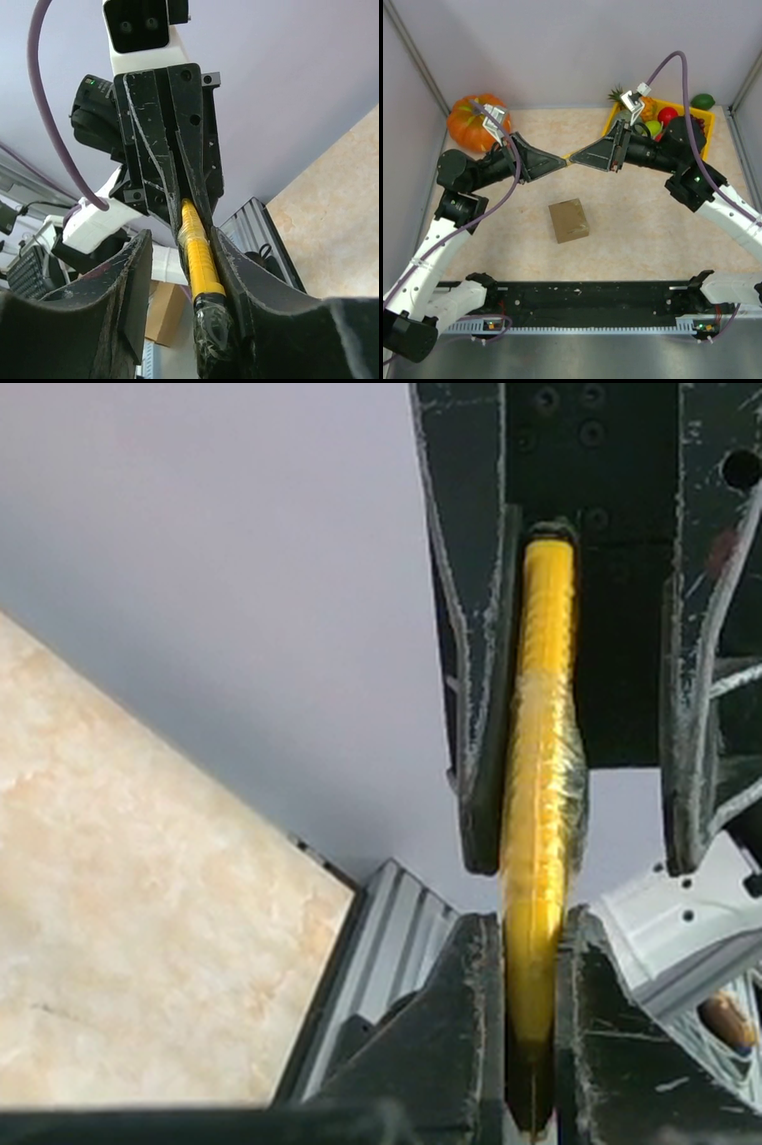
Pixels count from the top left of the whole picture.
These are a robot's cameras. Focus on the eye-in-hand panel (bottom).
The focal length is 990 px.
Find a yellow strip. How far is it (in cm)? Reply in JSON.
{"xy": [538, 760], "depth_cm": 14.8}
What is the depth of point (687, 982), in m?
0.863
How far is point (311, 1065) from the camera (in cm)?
70.9
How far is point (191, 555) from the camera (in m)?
0.809
